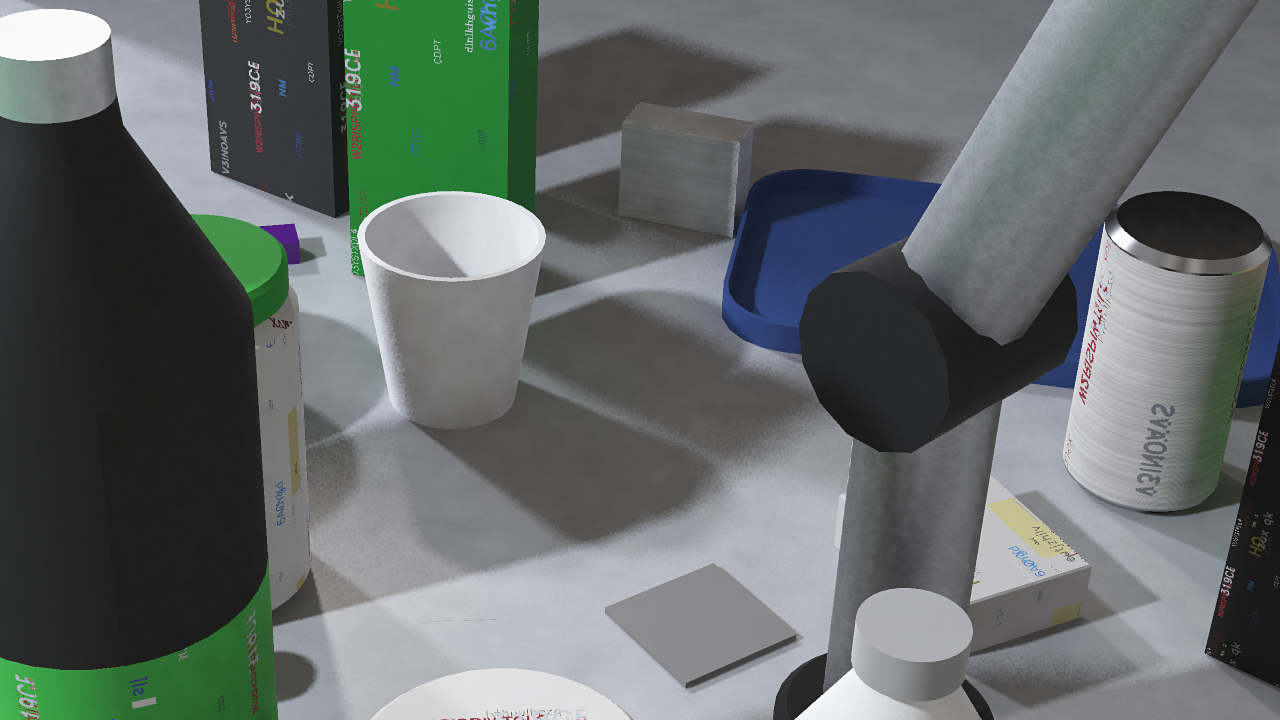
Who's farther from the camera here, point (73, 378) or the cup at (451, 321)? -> cup at (451, 321)
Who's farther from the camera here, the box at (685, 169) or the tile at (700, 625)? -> box
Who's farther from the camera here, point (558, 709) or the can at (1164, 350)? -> can at (1164, 350)
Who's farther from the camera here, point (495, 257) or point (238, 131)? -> point (238, 131)
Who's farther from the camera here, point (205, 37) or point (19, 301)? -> point (205, 37)
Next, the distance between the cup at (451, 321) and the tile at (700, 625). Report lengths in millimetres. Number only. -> 171
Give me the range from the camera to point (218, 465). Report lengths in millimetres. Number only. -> 533
